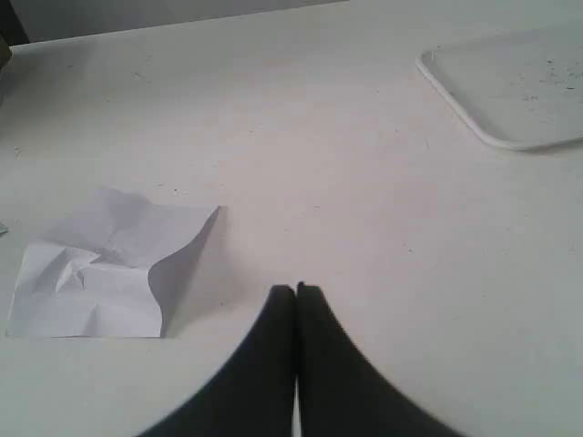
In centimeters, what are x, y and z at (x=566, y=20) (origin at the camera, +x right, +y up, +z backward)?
(33.0, 21.3, -54.1)

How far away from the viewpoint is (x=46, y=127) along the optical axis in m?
0.47

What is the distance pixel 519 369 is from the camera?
23.5 cm

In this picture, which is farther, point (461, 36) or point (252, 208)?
point (461, 36)

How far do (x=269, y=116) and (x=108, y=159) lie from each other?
155mm

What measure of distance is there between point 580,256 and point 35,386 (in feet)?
1.09

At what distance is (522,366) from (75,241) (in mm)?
293

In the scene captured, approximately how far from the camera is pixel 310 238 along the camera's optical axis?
31.7 centimetres

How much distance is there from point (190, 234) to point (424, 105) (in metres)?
0.25

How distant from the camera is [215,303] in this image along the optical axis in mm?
284

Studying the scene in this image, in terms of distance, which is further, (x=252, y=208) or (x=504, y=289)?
(x=252, y=208)

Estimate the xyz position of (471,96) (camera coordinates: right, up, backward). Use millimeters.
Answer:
(174, 97, -434)

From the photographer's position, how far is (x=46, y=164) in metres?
0.41

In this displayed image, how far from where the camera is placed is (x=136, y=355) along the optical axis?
263mm

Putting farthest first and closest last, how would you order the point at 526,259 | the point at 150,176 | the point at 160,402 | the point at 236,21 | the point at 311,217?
the point at 236,21, the point at 150,176, the point at 311,217, the point at 526,259, the point at 160,402

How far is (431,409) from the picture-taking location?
225mm

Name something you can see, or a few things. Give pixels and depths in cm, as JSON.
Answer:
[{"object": "tray", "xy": [510, 86], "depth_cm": 44.0}]

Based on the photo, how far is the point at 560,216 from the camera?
1.009 ft
